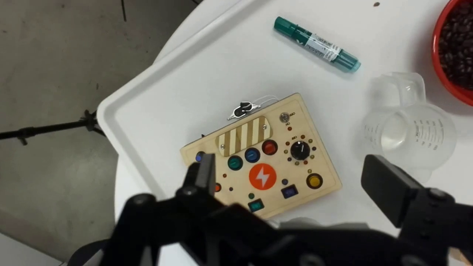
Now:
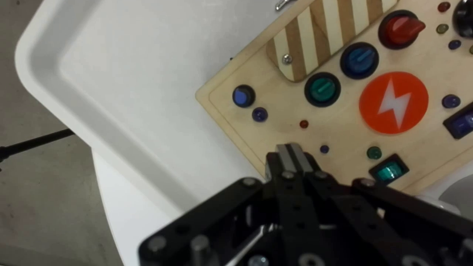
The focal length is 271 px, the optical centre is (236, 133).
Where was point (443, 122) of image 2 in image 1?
[281, 190]
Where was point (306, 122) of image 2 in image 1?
[225, 175]
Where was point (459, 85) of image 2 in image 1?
[289, 176]
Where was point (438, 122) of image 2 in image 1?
[279, 189]
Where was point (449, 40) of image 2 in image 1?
[288, 156]
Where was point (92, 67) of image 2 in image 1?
[131, 117]
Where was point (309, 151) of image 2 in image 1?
[225, 188]
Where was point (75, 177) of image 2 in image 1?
[66, 158]
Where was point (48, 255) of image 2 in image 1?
[20, 221]
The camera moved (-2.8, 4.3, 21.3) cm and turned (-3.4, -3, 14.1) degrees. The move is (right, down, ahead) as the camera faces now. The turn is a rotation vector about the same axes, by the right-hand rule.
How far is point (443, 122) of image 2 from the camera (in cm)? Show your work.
Match in image 1: (281, 190)
Lens distortion: small
Corrected for the turn = (281, 190) rotated by (3.4, 3, -14.1) degrees = (306, 160)
Shift in x = 306 - 443 = -137 px
Pixels from centre = 306 - 236 = 70 px
Depth = (focal length * move right - pixels from centre * move ahead) / shift = (271 * (-2.8) - 70 * 21.3) / (-137) = (-758.8 - 1491) / (-137) = -2249.8 / (-137) = 16.4 cm
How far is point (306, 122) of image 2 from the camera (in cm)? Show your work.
Match in image 1: (225, 175)
Lens distortion: small
Corrected for the turn = (225, 175) rotated by (3.4, 3, -14.1) degrees = (248, 158)
Shift in x = 248 - 306 = -58 px
Pixels from centre = 248 - 236 = 12 px
Depth = (focal length * move right - pixels from centre * move ahead) / shift = (271 * (-2.8) - 12 * 21.3) / (-58) = (-758.8 - 255.6) / (-58) = -1014.4 / (-58) = 17.5 cm
